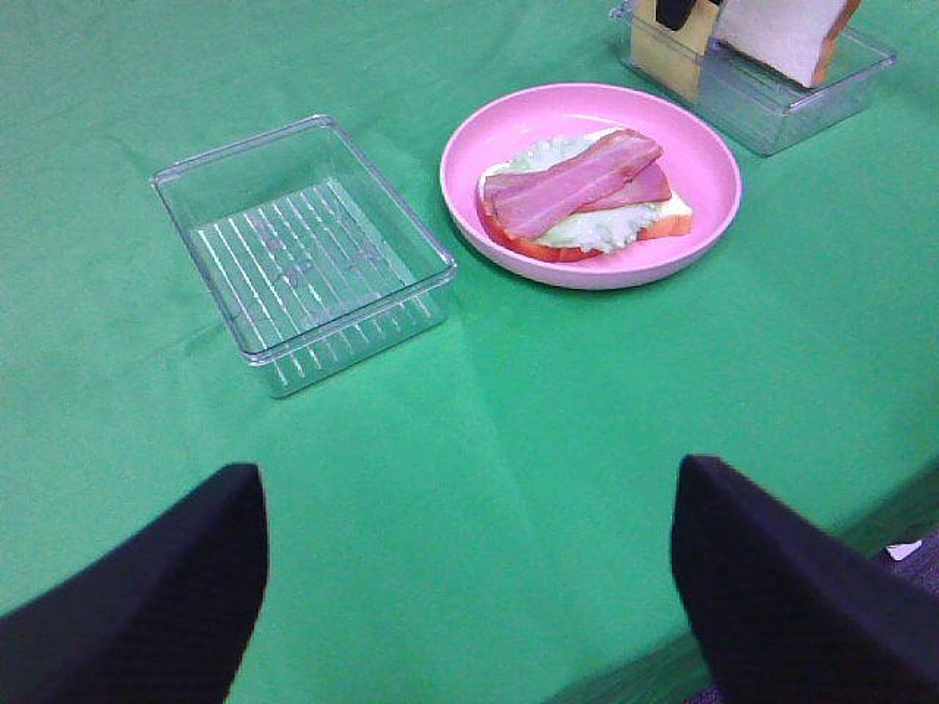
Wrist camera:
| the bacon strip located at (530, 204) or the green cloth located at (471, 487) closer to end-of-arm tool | the green cloth |
